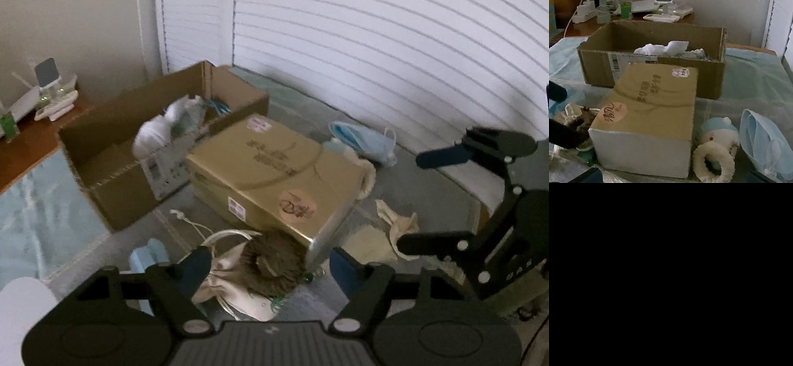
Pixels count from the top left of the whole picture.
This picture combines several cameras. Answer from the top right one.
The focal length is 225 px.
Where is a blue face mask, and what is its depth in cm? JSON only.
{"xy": [767, 145], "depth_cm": 20.5}
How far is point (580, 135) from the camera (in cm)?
19.1
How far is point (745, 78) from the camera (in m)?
0.370
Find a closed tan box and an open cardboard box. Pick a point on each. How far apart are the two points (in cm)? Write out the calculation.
Closed tan box: pixel (650, 106), depth ≈ 21.8 cm
Open cardboard box: pixel (654, 33), depth ≈ 40.9 cm
Difference in the image plane ≈ 15.3 cm
Depth difference = 40.9 − 21.8 = 19.1 cm
Straight-line distance = √(difference in the image plane² + depth difference²) = √(15.3² + 19.1²) = 24.5 cm
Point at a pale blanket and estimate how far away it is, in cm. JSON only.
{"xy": [758, 106], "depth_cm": 31.3}
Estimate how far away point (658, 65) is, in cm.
28.4
